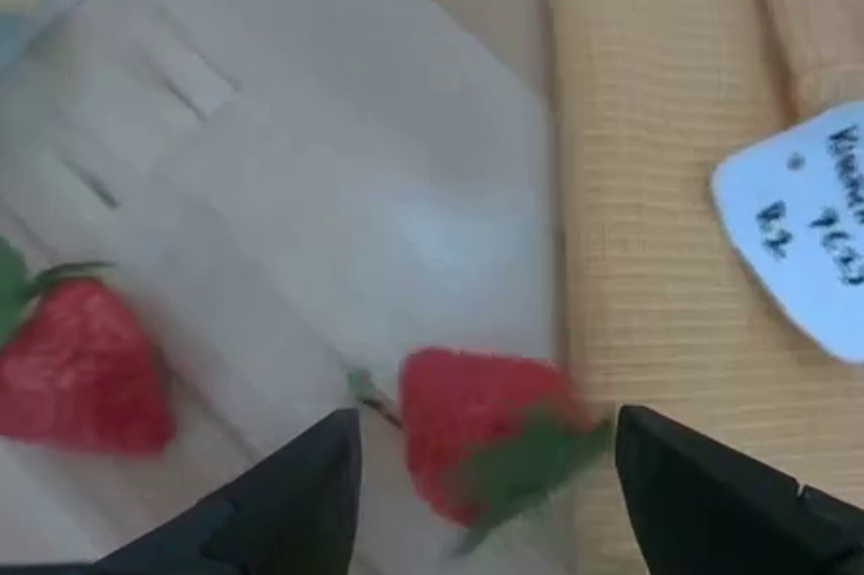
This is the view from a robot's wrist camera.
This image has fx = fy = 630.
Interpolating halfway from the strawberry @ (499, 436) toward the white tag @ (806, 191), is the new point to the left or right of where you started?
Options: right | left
right
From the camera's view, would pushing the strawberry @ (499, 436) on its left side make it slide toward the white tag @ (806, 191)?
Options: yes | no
yes
